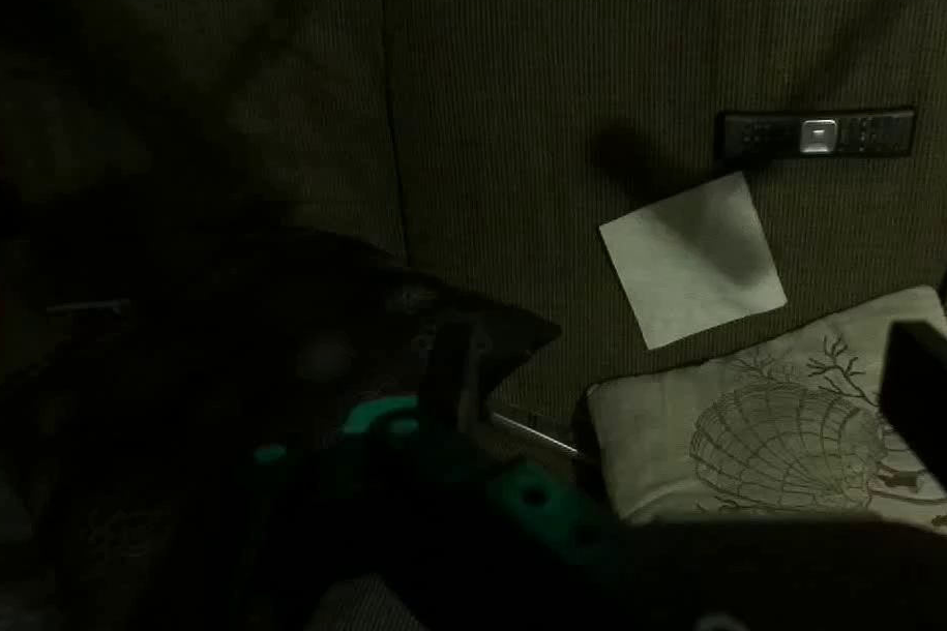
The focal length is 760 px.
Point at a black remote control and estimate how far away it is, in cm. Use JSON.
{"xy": [846, 132], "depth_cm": 76.3}
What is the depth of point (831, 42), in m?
0.751
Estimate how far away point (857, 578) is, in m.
0.087
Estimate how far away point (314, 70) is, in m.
0.845
